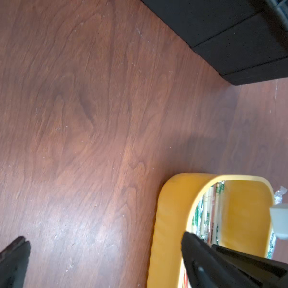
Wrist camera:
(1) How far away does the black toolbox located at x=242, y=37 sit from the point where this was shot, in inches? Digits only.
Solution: 8.1
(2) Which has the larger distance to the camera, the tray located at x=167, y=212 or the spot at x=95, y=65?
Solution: tray located at x=167, y=212
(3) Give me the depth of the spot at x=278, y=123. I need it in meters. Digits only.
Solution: 0.395
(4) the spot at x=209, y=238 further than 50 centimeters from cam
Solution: No
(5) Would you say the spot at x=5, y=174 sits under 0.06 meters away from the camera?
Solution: No
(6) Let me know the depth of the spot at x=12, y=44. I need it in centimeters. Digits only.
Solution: 12.8
